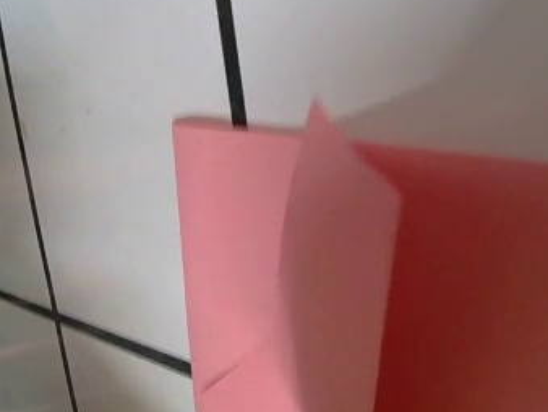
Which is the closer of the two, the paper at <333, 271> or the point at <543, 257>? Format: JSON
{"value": "point at <543, 257>"}
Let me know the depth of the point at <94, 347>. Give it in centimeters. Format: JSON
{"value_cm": 17.4}
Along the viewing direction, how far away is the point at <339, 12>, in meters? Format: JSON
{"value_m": 0.088}
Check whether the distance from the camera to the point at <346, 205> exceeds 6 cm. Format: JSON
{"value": true}
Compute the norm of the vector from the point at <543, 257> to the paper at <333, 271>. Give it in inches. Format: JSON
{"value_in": 1.3}
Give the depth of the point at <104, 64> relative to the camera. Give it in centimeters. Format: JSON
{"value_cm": 13.9}
